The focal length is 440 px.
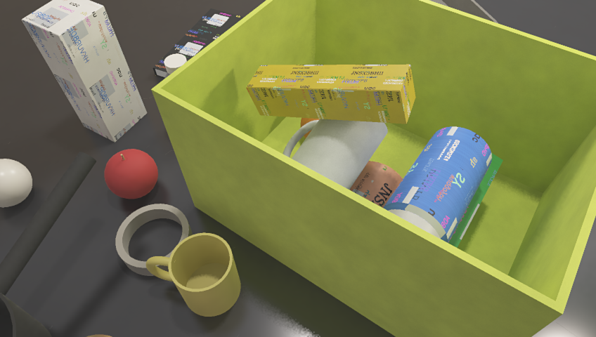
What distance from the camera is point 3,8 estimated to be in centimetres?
92.1

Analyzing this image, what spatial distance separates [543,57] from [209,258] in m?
0.455

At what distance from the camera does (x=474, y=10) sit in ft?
2.712

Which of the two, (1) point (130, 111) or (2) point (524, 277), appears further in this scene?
(1) point (130, 111)

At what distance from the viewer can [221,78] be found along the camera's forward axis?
0.520 m

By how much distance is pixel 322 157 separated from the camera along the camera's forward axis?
1.557 feet

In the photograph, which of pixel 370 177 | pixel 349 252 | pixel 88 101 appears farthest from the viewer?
pixel 88 101

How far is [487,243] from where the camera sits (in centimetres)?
57.3

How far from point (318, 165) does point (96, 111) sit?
1.200 ft

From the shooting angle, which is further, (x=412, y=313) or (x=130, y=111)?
(x=130, y=111)

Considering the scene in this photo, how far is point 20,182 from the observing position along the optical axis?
0.591 metres

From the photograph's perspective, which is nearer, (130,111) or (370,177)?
(370,177)

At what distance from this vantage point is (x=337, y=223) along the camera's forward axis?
0.403 m

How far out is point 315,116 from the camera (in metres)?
0.485

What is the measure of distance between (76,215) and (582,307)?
0.661 m

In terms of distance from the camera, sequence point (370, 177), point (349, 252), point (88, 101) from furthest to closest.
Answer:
point (88, 101)
point (370, 177)
point (349, 252)

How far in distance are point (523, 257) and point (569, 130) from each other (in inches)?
6.51

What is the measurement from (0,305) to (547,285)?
561 mm

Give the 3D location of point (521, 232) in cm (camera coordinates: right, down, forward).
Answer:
(29.6, 8.4, 58.2)

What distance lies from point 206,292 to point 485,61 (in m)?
0.423

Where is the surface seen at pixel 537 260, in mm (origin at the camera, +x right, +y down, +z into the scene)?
(234, 90, 430)

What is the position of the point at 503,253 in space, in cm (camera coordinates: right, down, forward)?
(26.4, 11.0, 56.4)

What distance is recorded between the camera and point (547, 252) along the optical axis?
0.404 m
